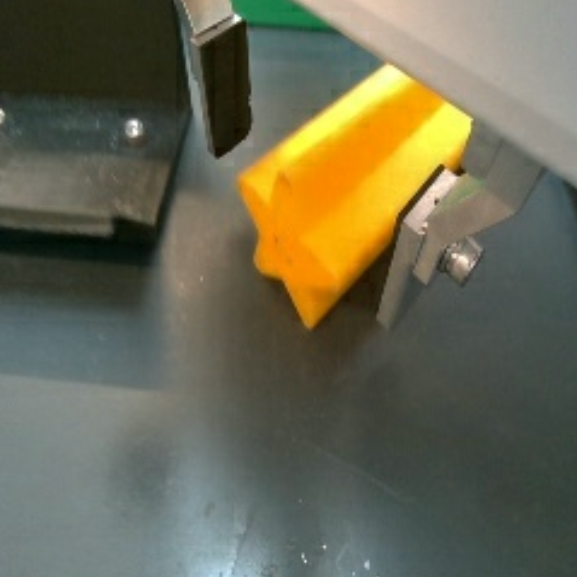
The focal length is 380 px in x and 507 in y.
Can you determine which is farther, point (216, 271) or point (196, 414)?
point (216, 271)

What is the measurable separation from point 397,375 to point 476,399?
3.0 cm

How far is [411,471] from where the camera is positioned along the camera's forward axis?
0.13 metres

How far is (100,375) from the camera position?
0.14 metres

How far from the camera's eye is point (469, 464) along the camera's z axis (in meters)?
0.13

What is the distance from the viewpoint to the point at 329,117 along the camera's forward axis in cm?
15.7

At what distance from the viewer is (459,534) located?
4.85 inches

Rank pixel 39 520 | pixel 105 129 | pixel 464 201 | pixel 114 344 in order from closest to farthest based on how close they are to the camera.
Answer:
pixel 464 201, pixel 39 520, pixel 114 344, pixel 105 129

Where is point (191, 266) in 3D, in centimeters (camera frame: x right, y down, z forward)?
(-4.4, -0.7, 17.0)

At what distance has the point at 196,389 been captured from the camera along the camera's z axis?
0.470 feet

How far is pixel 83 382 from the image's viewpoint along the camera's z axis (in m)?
0.14

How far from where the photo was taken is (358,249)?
0.13 meters

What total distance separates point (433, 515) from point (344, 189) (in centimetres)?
9.0

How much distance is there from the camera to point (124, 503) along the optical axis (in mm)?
124

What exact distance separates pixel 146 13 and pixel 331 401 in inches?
6.43

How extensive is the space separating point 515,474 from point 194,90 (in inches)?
8.70

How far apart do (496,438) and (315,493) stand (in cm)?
6.9

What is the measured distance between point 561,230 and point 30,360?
0.24m

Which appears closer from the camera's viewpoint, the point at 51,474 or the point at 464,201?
the point at 464,201

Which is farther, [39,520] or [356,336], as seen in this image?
[356,336]

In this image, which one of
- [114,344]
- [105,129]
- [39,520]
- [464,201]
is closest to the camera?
[464,201]

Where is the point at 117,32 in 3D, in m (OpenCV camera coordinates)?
(-0.087, -0.098, 0.187)

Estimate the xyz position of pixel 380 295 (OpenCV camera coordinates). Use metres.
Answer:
(0.040, 0.002, 0.165)
